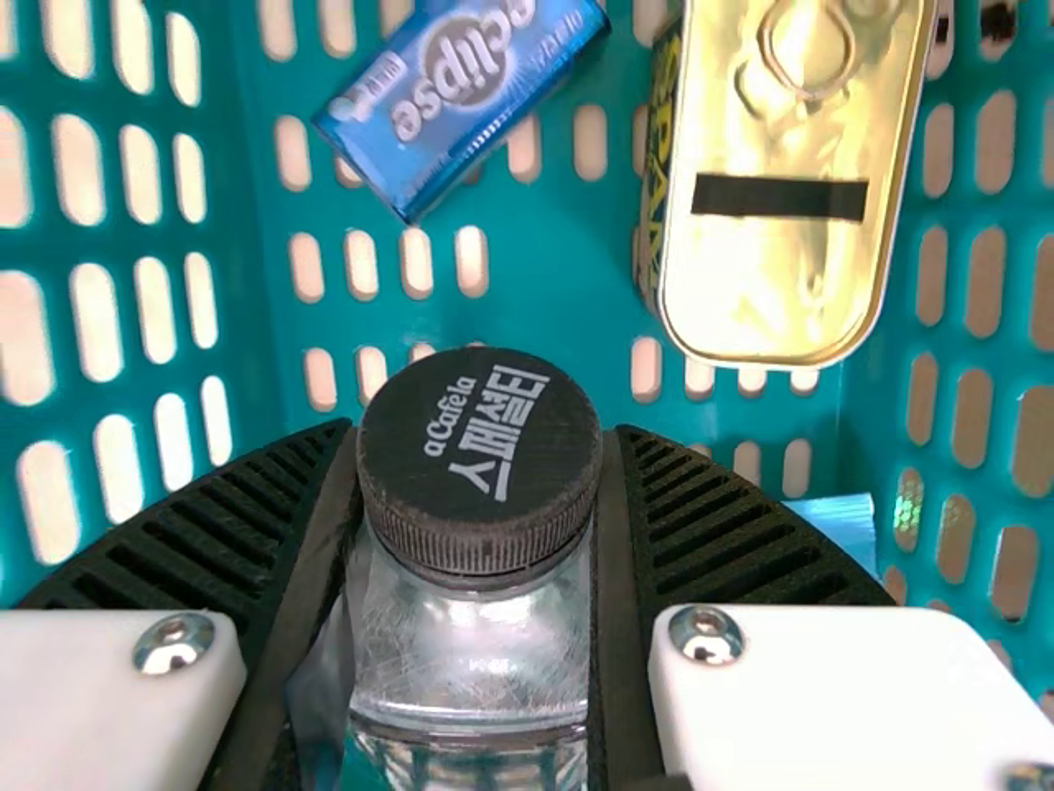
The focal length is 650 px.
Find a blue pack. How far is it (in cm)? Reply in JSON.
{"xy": [465, 94], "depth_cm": 16.9}
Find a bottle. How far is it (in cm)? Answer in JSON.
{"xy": [475, 635], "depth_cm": 10.0}
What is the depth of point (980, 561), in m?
0.16
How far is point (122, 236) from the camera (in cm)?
14.8
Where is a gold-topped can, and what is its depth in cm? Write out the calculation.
Position in the image: (792, 205)
Endpoints: (646, 167), (902, 189)
Apparent span = sqrt((902 - 646)^2 + (189 - 167)^2) = 257 px
Actual span ≈ 6.1 cm
Distance = focal length * actual span / apparent span = 650 * 6.1 / 257 = 15.4 cm
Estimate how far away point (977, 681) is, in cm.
6.1
